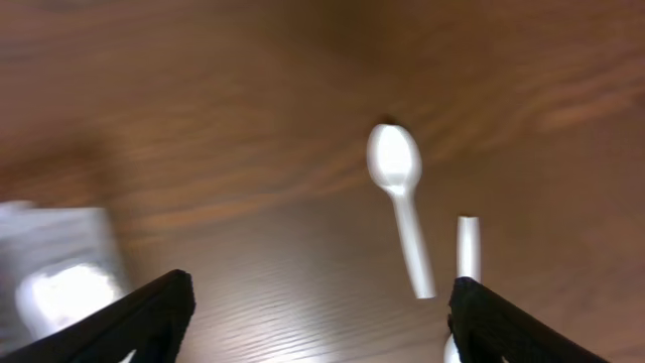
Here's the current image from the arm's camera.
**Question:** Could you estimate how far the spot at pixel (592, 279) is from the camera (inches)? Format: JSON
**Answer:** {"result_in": 12.3}

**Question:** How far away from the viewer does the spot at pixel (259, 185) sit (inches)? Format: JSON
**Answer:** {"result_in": 12.3}

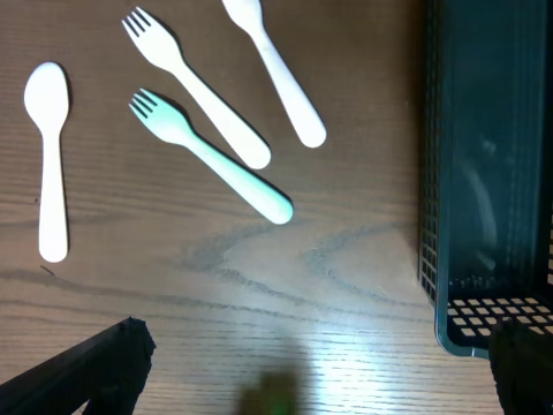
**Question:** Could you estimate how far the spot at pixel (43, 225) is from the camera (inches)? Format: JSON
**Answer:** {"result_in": 13.0}

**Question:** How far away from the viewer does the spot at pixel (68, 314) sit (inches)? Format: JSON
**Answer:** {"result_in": 13.3}

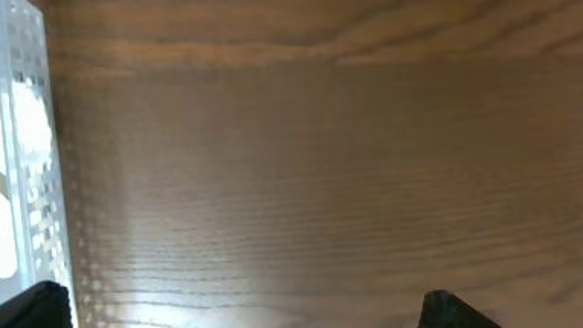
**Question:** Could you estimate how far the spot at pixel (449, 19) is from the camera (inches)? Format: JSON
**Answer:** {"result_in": 13.9}

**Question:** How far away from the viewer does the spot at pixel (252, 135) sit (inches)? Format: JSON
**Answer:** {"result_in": 13.5}

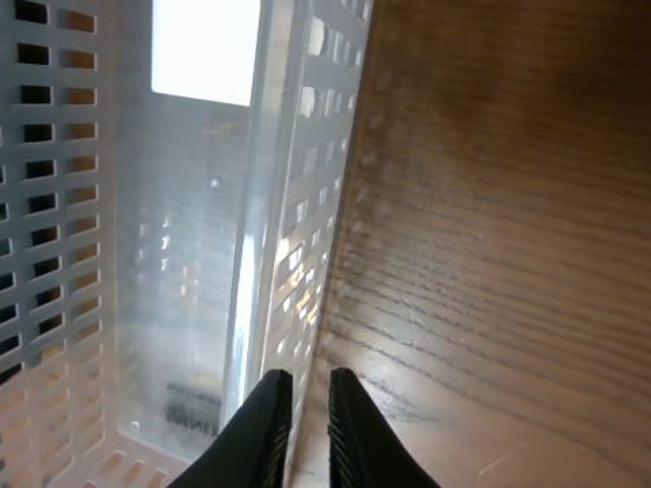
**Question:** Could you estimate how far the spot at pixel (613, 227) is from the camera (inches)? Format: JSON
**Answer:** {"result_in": 5.7}

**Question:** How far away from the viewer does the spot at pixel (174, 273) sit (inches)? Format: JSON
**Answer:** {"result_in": 7.9}

